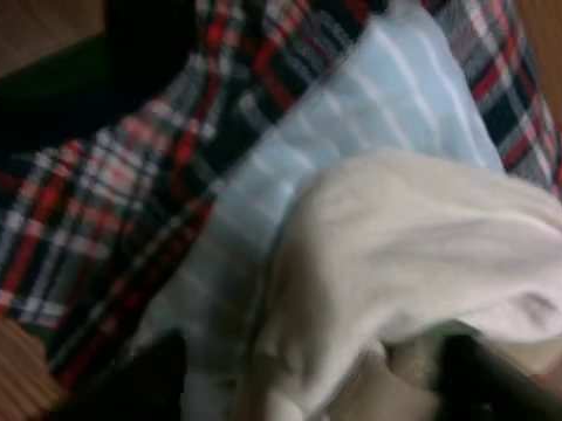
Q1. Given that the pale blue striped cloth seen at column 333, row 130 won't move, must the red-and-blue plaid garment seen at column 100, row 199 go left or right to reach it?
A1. Right.

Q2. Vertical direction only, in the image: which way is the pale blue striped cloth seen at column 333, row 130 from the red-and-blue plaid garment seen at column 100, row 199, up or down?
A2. Up.

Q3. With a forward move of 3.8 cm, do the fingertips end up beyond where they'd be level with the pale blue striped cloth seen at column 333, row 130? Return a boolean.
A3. False

